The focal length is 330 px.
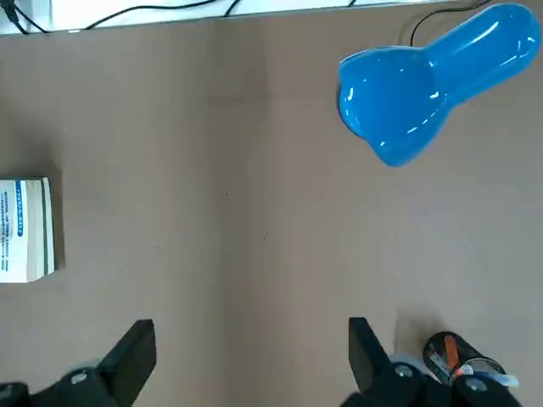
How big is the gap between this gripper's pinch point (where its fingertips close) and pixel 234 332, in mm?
469

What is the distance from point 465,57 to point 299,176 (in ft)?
1.155

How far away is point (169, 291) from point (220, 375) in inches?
7.02

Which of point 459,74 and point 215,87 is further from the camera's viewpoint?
point 215,87

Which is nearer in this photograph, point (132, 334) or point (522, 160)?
point (132, 334)

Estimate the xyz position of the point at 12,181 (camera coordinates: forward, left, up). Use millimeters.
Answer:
(529, 423, 38)

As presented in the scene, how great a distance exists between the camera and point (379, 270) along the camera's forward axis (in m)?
0.578

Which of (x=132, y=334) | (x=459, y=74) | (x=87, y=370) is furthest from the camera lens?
(x=459, y=74)

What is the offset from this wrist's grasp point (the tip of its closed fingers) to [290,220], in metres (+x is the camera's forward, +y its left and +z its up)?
(0.419, -0.040, 0.028)

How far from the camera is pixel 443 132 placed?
563mm

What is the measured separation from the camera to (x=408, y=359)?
1.921ft

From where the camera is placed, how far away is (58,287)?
58.7 centimetres

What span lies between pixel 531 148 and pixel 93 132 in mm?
761

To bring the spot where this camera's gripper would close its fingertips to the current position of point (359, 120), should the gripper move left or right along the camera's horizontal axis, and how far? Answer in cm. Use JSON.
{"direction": "right", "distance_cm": 7.9}

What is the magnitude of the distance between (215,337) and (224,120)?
38.4 cm

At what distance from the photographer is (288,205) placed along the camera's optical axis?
573mm

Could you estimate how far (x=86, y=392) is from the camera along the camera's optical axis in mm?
89

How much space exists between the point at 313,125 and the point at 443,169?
238mm

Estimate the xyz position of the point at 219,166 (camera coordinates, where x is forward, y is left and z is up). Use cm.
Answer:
(57.1, 9.3, 6.7)

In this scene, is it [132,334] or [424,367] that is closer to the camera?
[132,334]

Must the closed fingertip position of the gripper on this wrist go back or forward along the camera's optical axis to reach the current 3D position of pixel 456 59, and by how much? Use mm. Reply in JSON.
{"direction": "forward", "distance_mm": 83}

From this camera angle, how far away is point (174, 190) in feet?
1.886

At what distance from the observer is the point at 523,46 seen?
225 mm

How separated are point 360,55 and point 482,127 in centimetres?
40.9

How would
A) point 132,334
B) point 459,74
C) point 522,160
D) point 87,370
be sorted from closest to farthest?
point 87,370, point 132,334, point 459,74, point 522,160

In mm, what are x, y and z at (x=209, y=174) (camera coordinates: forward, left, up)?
(572, 109, 54)

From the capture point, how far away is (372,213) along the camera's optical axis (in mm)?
572
